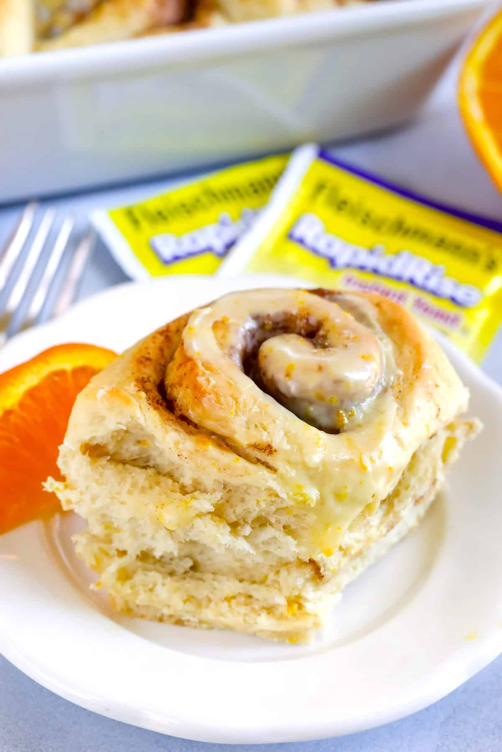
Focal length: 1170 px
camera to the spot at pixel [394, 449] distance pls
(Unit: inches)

8.6 inches

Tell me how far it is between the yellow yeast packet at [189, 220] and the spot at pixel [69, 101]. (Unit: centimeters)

5.1 centimeters

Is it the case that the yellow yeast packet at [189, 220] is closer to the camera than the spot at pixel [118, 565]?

No

